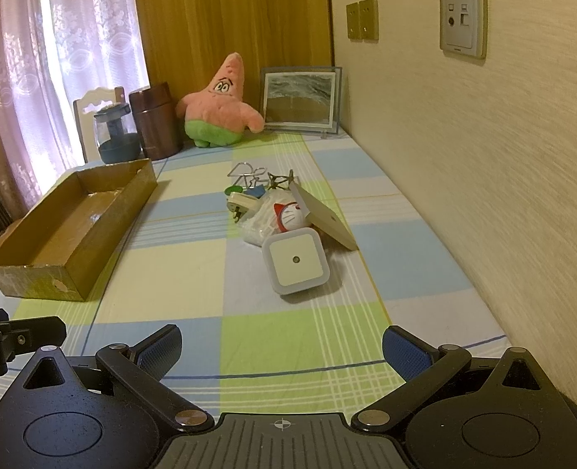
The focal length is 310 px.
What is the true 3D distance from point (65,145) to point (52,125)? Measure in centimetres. roughly 16.0 centimetres
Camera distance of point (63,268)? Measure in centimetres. About 31.8 centimetres.
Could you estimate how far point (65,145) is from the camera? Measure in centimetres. Roughly 146.4 centimetres from the viewpoint.
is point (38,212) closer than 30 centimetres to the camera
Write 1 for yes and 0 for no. 0
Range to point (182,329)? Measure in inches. Its depth is about 12.3 inches.
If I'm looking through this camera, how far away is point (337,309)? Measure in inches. 12.6 inches from the camera.
